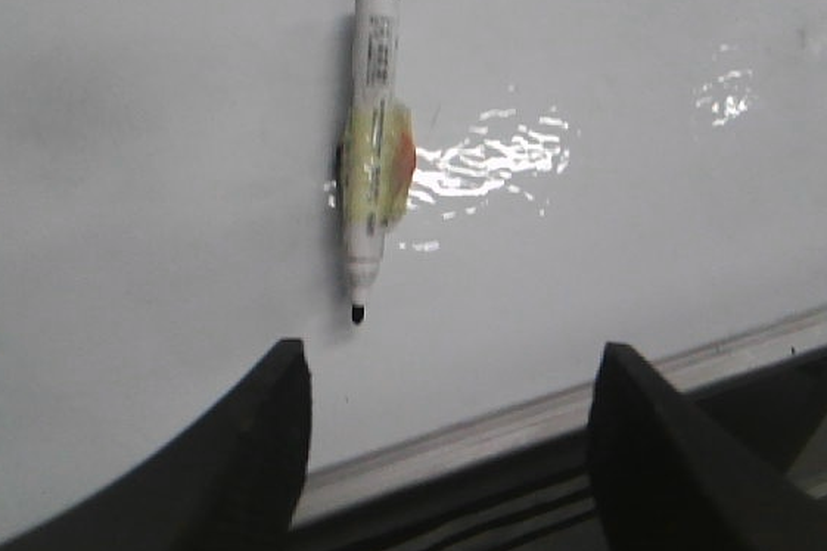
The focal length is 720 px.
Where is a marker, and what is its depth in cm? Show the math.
Pixel: (379, 155)
Edge pixels: (342, 148), (413, 148)
Span in pixels = 413 - 342 = 71 px
True span ≈ 2.7 cm
Distance from the camera = focal length · true span / span in pixels = 720 · 2.7 / 71 = 27.4 cm
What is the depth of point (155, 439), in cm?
27.4
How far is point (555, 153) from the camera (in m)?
0.302
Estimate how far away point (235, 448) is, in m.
0.079
